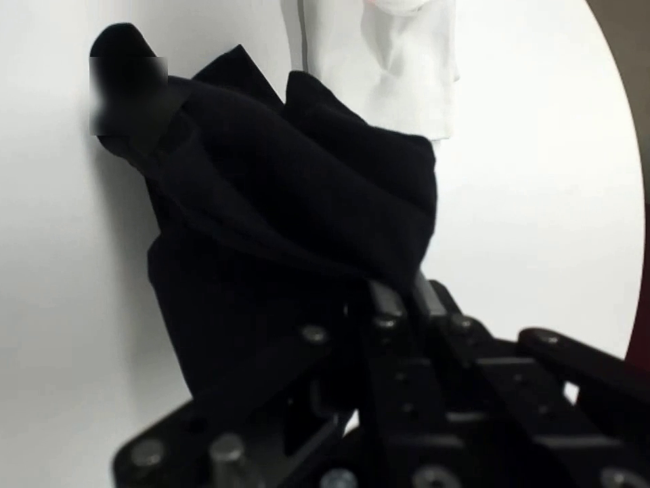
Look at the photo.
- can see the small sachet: no
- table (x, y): x=535, y=203
